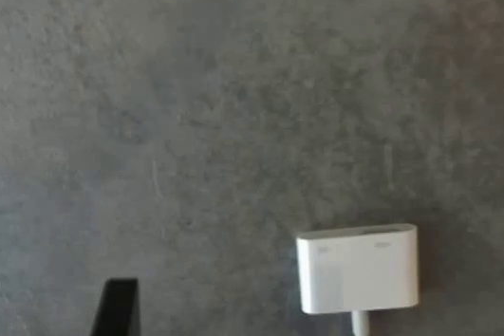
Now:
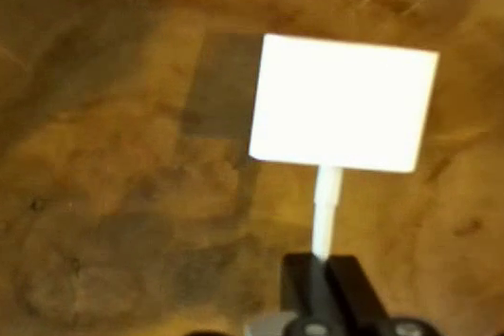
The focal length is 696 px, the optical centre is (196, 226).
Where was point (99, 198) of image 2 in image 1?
out of view
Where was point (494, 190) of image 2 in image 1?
out of view
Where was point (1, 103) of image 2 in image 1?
out of view
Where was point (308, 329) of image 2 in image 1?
on the gripper
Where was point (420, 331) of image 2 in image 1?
on the gripper
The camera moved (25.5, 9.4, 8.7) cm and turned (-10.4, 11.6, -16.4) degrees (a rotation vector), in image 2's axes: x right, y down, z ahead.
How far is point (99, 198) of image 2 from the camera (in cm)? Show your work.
In image 1: out of view, so can't triangulate
Depth ≈ 19.7 cm
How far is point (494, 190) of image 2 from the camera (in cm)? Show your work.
In image 1: out of view, so can't triangulate
Depth ≈ 18.2 cm
